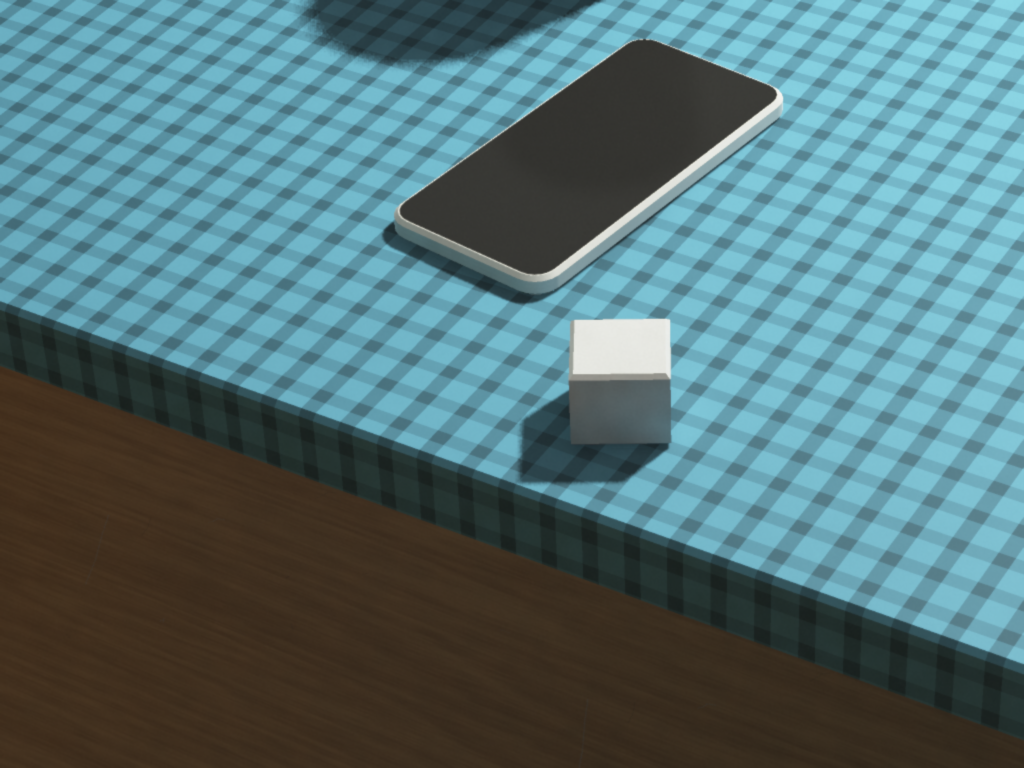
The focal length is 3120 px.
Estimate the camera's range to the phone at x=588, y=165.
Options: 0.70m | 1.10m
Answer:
1.10m
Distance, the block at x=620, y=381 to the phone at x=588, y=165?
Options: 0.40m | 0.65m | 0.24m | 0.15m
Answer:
0.15m
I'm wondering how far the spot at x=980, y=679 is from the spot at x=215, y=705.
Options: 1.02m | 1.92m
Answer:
1.02m
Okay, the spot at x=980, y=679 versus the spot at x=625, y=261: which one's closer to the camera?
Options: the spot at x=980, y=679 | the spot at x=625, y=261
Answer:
the spot at x=980, y=679
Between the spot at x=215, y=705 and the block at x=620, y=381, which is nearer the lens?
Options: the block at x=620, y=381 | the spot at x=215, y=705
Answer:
the block at x=620, y=381
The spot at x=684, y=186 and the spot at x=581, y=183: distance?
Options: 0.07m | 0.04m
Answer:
0.04m
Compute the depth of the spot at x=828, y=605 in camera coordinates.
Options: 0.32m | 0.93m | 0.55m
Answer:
0.93m
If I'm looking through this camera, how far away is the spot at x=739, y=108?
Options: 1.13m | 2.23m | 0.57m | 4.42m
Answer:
1.13m
